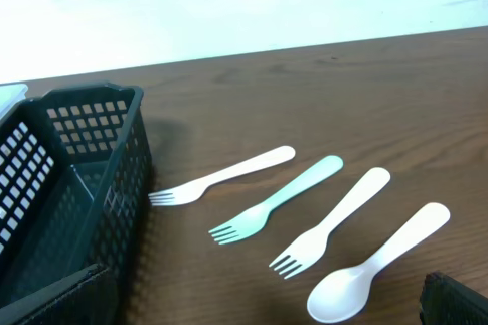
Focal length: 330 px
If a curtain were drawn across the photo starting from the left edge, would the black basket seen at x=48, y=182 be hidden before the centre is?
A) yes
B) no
A) yes

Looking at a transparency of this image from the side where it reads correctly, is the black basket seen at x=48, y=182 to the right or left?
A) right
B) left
B) left

